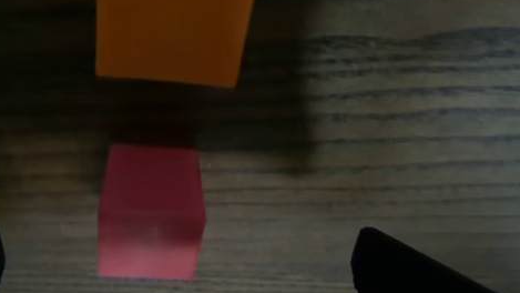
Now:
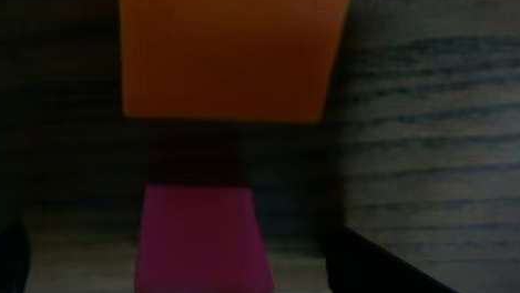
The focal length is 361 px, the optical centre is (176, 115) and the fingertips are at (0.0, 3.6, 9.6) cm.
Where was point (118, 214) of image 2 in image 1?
[86, 169]
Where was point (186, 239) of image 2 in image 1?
[141, 182]
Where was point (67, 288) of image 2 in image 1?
[39, 235]
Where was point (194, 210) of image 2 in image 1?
[149, 162]
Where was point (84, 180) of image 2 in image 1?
[58, 138]
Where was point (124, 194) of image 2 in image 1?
[91, 152]
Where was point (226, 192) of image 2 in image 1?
[177, 151]
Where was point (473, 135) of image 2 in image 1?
[369, 113]
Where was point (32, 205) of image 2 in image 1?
[12, 159]
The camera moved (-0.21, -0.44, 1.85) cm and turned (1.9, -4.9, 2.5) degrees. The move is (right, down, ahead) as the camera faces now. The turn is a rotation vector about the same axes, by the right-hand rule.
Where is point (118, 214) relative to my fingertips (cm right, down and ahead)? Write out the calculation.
Same point in image 1: (86, 169)
Lens distortion: small
With the camera's turn undone = (86, 169) rotated by (-1.9, 4.9, -2.5) degrees = (120, 183)
Parallax in y = 183 − 214 = -31 px
Pixels from centre = 183 − 115 = 68 px
Depth = (focal length × move down − pixels from centre × move ahead) / parallax = (361 × (-0.44) − 68 × 1.85) / (-31) = (-158.84 − 125.8) / (-31) = -284.64 / (-31) = 9.2 cm
Right of the camera = (x − centre x) × depth / focal length = (118 − 176) × 9.2 / 361 = -1.5 cm
Down from the camera = (y − centre y) × depth / focal length = (214 − 115) × 9.2 / 361 = 2.5 cm
Offset = (right, down, depth) − fingertips = (-1.5, 2.5, 9.2) − (0.0, 3.6, 9.6) = (-1.5, -1.1, -0.4) cm
Would closing now pinch that exact spot? maybe
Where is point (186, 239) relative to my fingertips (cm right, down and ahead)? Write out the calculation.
Same point in image 1: (141, 182)
Lens distortion: small
With the camera's turn undone = (141, 182) rotated by (-1.9, 4.9, -2.5) degrees = (175, 195)
Parallax in y = 195 − 239 = -44 px
Pixels from centre = 195 − 115 = 80 px
Depth = (focal length × move down − pixels from centre × move ahead) / parallax = (361 × (-0.44) − 80 × 1.85) / (-44) = (-158.84 − 148) / (-44) = -306.84 / (-44) = 7.0 cm
Right of the camera = (x − centre x) × depth / focal length = (186 − 176) × 7.0 / 361 = 0.2 cm
Down from the camera = (y − centre y) × depth / focal length = (239 − 115) × 7.0 / 361 = 2.4 cm
Offset = (right, down, depth) − fingertips = (0.2, 2.4, 7.0) − (0.0, 3.6, 9.6) = (0.2, -1.2, -2.6) cm
Would closing now pinch that exact spot? no
